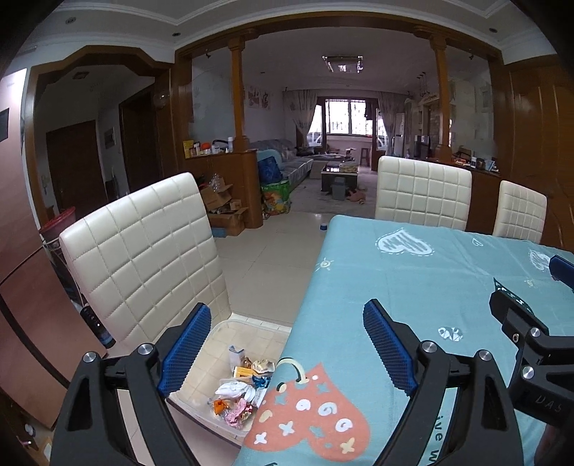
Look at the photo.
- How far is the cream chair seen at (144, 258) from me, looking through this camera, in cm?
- about 41.6cm
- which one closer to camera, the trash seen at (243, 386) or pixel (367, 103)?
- the trash seen at (243, 386)
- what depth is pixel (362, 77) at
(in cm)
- about 369.5cm
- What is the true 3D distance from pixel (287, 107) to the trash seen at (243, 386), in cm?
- about 623.5cm
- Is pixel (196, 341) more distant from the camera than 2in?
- yes
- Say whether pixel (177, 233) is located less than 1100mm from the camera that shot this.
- yes
